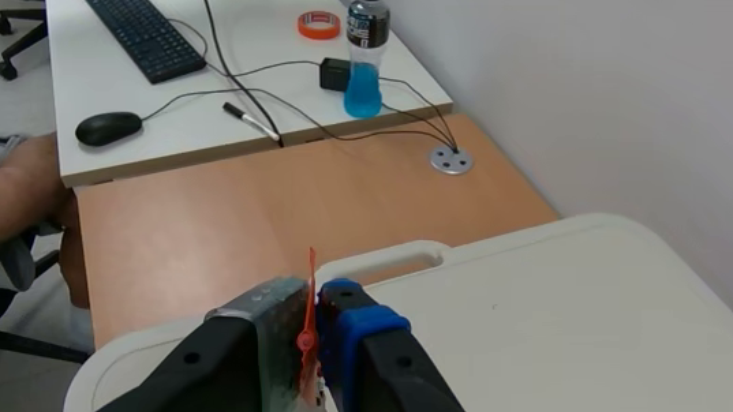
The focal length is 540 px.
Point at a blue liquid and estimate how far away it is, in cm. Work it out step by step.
Location: (362, 94)
Endpoints: (363, 63), (363, 118)
Span in pixels = 118 − 63 = 55 px
Real span ≈ 9.2 cm
Distance = focal length × real span ÷ span in pixels = 540 × 9.2 ÷ 55 = 90.3 cm
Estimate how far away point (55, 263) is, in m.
1.47
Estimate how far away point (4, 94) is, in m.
2.03
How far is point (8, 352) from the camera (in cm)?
144.2
